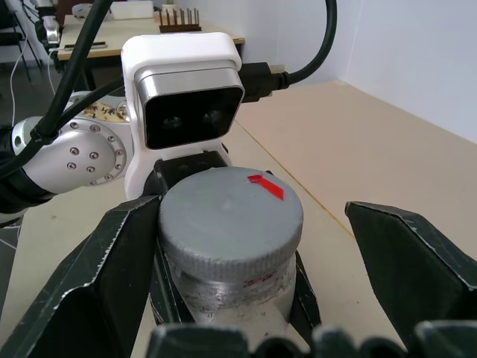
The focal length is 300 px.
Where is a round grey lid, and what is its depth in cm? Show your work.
Position in the image: (229, 230)
Endpoints: (159, 224), (302, 224)
Span in pixels = 302 - 159 = 143 px
Physical span ≈ 4.4 cm
Distance = focal length · physical span / span in pixels = 300 · 4.4 / 143 = 9.2 cm
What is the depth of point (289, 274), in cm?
9.7
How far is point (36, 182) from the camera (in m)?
0.200
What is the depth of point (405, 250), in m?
0.071
